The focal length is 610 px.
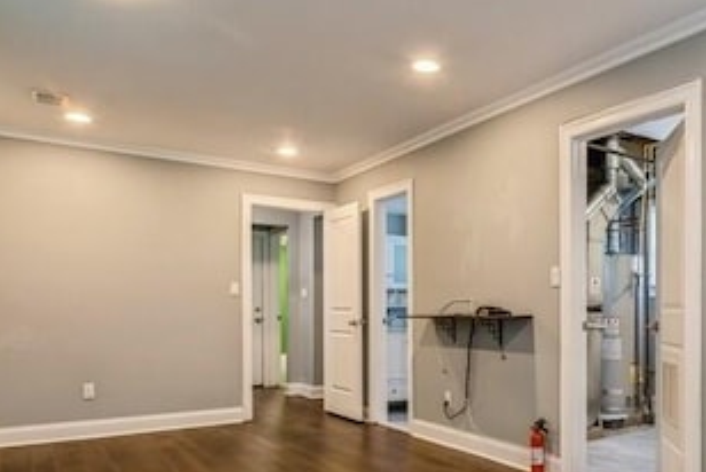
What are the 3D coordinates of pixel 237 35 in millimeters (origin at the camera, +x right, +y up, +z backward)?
(-518, 969, -3414)

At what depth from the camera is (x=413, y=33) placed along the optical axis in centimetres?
322

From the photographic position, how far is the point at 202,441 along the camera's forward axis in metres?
4.98

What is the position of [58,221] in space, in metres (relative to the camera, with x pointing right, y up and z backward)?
(-2.22, 0.06, -5.52)

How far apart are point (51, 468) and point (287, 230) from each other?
4.39 m

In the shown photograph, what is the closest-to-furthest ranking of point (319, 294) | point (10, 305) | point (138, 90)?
point (138, 90) < point (10, 305) < point (319, 294)

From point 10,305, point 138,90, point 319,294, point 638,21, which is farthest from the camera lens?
point 319,294

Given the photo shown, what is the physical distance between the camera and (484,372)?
4.15 metres

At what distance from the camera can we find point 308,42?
343 cm

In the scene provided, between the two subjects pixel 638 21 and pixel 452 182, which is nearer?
pixel 638 21

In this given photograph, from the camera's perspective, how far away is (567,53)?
3.29 meters

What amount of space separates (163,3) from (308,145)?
7.71 ft

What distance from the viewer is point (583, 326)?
11.0ft

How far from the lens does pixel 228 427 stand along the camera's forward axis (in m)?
5.52

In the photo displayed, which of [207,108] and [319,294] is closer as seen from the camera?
[207,108]

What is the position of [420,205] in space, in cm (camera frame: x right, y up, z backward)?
(59, 23, -502)

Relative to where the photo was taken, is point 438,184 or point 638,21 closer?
point 638,21

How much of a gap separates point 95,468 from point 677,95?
4173 millimetres

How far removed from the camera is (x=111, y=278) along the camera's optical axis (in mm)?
5597

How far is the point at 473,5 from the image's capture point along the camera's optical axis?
289cm

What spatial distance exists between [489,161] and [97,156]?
10.8 ft

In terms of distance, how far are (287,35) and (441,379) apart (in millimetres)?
2655

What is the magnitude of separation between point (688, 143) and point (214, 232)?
4298 millimetres
